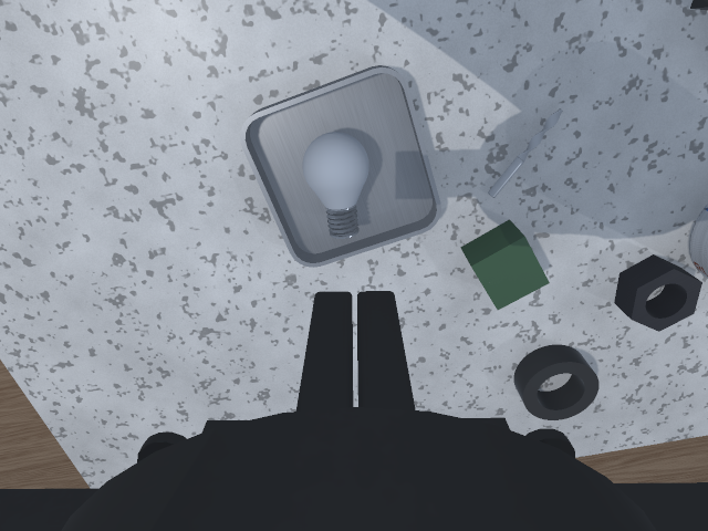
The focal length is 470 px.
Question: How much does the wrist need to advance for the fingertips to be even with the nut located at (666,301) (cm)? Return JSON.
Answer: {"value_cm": 17.4}

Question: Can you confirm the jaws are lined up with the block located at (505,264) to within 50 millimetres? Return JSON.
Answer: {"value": false}

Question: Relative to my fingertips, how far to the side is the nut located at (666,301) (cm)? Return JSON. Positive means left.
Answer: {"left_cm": -19.9}

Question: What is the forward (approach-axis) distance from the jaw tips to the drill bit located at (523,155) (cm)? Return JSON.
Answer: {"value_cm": 17.2}

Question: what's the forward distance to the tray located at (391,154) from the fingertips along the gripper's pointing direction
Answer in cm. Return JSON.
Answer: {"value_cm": 17.1}

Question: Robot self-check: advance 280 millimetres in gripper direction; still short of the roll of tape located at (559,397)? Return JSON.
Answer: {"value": false}

